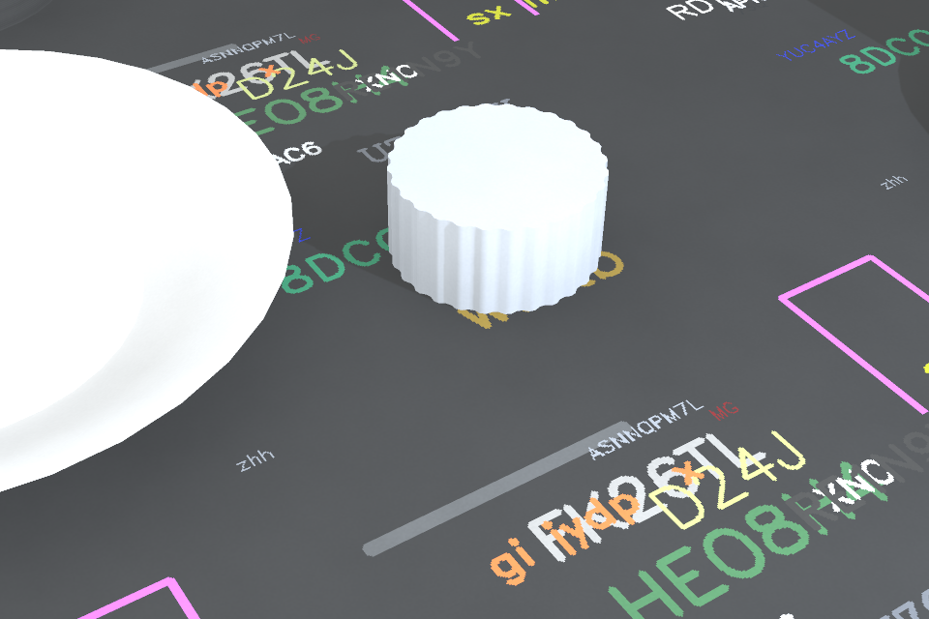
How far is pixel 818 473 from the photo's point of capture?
0.339m

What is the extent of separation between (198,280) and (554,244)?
91 mm

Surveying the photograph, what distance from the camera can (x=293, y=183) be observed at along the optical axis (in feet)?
1.389

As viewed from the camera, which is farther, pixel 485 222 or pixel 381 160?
pixel 381 160

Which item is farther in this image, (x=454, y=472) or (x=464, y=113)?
(x=464, y=113)

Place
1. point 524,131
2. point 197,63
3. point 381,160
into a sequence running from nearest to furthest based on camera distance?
1. point 524,131
2. point 381,160
3. point 197,63

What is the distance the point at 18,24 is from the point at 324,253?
165 millimetres

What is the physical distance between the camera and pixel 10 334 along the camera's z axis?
0.366 metres

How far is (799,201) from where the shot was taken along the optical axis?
42.0 centimetres

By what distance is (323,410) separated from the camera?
1.156 ft

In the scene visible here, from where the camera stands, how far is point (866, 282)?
0.393 metres

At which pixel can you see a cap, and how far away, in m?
[495, 207], 0.370 m

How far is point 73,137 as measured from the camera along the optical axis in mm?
419

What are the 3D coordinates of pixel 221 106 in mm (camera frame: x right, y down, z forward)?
(-68, -57, 409)

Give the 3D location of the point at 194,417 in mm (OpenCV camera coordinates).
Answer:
(-65, 26, 350)

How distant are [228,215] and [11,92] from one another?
90 millimetres

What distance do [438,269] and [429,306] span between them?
12 millimetres

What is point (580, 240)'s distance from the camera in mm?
377
